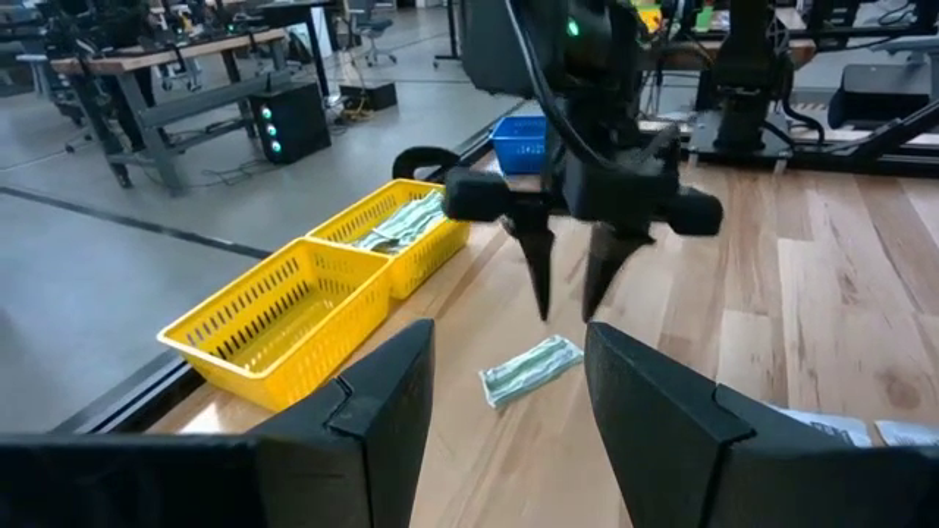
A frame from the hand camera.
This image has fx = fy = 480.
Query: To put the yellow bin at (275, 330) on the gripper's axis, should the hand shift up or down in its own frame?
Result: Move the gripper down.
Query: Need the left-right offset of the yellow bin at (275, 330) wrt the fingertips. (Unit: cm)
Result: Something like 18.8 centimetres to the left.
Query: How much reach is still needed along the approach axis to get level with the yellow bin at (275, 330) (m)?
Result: Still 0.283 metres.
